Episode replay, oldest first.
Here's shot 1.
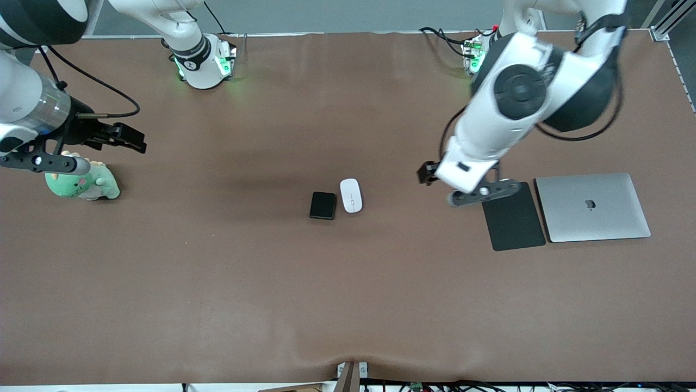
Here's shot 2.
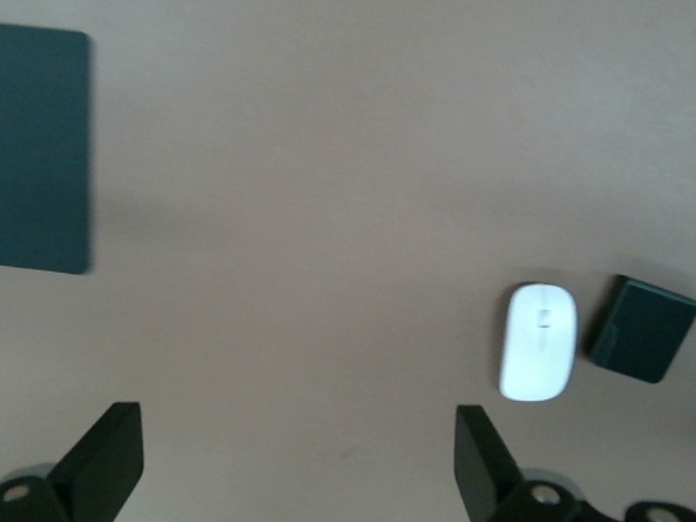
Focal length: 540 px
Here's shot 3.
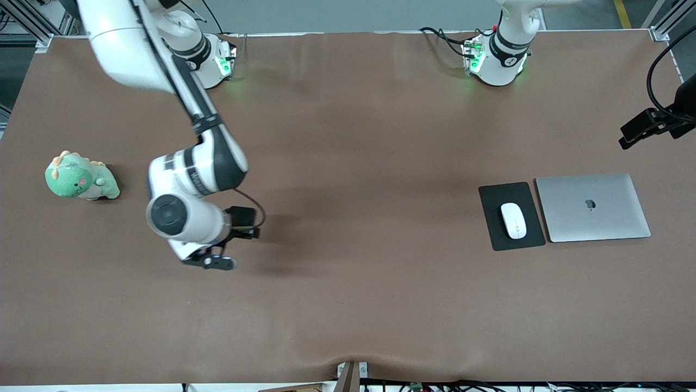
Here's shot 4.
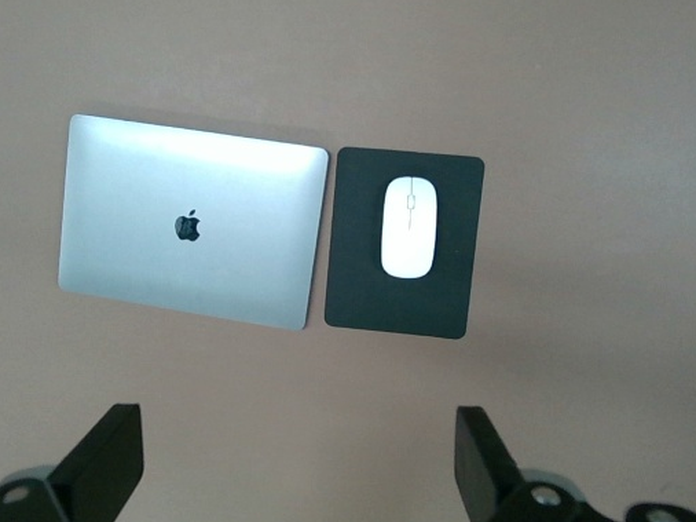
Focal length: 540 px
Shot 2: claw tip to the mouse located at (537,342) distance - 35.1 cm
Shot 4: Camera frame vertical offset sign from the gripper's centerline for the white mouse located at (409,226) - up
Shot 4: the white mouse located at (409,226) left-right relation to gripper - right
